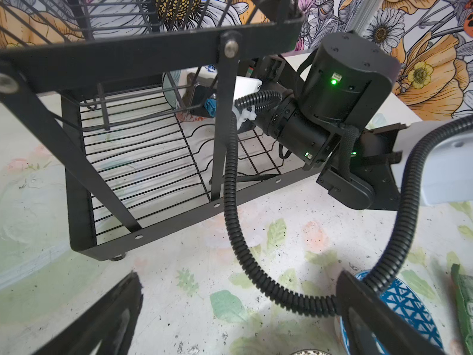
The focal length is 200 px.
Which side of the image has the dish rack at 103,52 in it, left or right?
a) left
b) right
a) left
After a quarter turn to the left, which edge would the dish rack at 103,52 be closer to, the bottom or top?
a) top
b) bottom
b) bottom
